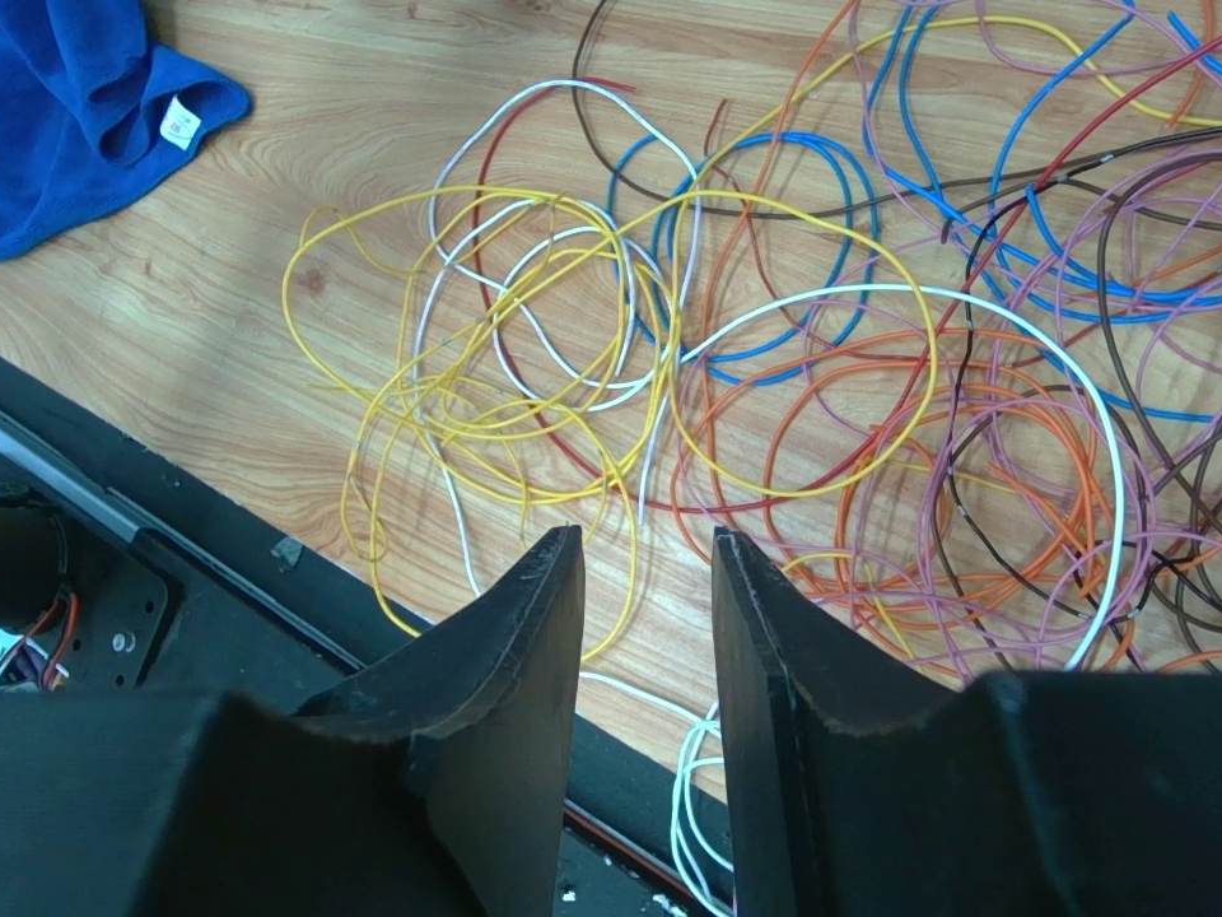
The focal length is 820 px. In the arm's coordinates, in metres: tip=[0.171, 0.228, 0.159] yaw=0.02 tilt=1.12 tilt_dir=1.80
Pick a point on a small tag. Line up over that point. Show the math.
Small tag: pixel (178, 125)
Going straight down, the gripper lands at: (821, 581)
Gap right in the image ≈ -0.334 m
Gap up in the image ≈ 0.253 m
Image right, in the arm's axes = (cos(yaw), sin(yaw)) = (cos(0.02), sin(0.02)) = (1.000, 0.020)
Image up, in the arm's axes = (-sin(yaw), cos(yaw)) = (-0.020, 1.000)
Move = gap right × image right + gap up × image up = -0.334 × (1.000, 0.020) + 0.253 × (-0.020, 1.000) = (-0.339, 0.246) m
Goal = tip + move = (0.171, 0.228) + (-0.339, 0.246) = (-0.168, 0.474) m
Length of the move = √((-0.339)² + 0.246²) = 0.419 m
Lined up already (within 0.02 m)? 0.419 ≥ 0.02, so no
